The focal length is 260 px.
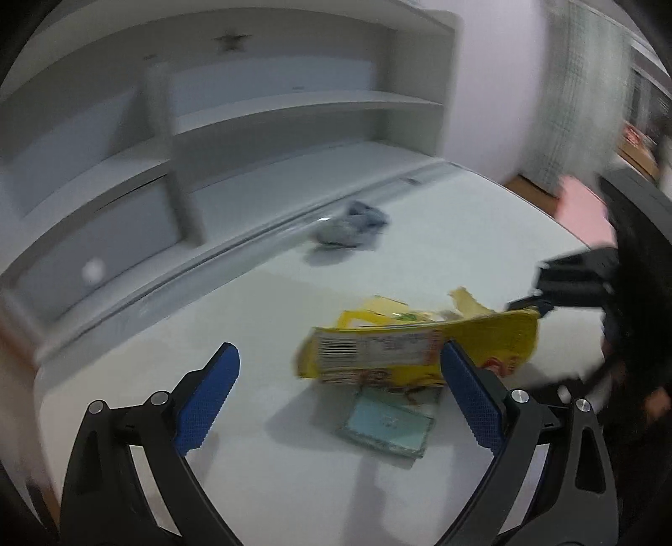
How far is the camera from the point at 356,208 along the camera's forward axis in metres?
0.269

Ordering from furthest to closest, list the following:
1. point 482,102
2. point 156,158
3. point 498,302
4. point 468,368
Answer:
point 482,102 → point 498,302 → point 156,158 → point 468,368

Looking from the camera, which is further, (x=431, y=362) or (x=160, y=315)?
(x=160, y=315)

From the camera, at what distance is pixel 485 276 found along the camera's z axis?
0.257 meters

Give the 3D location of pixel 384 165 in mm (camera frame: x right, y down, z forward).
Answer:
(87, -196, 438)

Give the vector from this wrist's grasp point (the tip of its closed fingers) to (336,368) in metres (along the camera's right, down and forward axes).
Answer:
(0.000, 0.020, 0.011)

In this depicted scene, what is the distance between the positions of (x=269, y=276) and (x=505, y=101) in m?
1.718

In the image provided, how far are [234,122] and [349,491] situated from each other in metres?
0.310

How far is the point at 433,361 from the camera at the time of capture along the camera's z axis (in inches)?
5.38

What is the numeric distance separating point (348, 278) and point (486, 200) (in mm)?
320

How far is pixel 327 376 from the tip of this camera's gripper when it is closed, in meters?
0.035

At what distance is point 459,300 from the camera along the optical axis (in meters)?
0.211

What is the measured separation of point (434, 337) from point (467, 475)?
0.366 feet

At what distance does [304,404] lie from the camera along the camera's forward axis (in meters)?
0.158

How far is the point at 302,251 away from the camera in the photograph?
0.264 m

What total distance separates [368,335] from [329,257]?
0.454ft

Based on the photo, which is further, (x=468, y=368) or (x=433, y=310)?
(x=433, y=310)

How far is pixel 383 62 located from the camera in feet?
1.339

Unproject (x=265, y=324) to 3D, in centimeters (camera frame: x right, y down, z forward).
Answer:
(-5.7, 4.2, 20.0)

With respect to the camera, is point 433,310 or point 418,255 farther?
point 418,255

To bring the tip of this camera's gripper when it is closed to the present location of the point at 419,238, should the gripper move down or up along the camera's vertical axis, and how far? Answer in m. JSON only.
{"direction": "up", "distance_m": 0.075}

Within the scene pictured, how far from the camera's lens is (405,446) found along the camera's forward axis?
0.131 meters

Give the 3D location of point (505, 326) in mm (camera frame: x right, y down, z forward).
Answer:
(97, 31, 125)

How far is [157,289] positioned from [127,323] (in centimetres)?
4.9

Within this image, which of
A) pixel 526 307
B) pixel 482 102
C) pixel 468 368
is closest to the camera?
pixel 468 368

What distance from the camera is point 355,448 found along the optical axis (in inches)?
5.44

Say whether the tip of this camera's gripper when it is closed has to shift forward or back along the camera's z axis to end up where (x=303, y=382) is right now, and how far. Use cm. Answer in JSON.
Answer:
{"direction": "forward", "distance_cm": 3.9}
